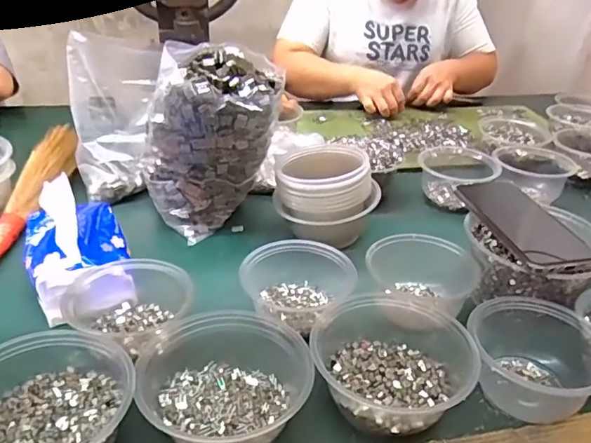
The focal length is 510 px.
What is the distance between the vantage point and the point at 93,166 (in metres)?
0.73

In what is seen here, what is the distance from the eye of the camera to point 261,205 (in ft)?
2.41

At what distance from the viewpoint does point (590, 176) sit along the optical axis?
0.81m

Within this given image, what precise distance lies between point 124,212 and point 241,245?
0.19m

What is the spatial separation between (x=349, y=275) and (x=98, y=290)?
0.26 meters

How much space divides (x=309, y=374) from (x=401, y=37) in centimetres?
90.8

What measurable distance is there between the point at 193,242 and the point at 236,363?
0.727ft

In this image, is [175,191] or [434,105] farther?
[434,105]

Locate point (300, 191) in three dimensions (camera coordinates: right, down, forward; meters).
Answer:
(0.006, -0.036, 0.615)

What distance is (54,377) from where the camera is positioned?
42.9 centimetres

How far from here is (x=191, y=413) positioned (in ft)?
1.32

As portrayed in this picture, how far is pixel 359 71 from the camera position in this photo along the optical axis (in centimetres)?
100.1

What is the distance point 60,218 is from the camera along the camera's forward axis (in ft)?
1.76

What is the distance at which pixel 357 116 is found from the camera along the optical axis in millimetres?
1018

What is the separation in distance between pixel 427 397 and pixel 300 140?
0.46 m

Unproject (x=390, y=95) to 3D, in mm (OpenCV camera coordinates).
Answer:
(182, -242, 988)

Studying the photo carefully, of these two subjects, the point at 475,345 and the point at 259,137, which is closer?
the point at 475,345

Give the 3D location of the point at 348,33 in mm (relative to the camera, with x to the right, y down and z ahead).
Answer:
(114, -405, 1106)

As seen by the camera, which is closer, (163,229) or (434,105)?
(163,229)

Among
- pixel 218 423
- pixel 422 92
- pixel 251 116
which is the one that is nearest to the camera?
pixel 218 423

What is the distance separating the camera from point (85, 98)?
0.73 meters

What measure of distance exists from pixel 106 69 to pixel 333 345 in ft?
1.74

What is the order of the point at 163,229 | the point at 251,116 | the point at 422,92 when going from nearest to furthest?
the point at 251,116 → the point at 163,229 → the point at 422,92
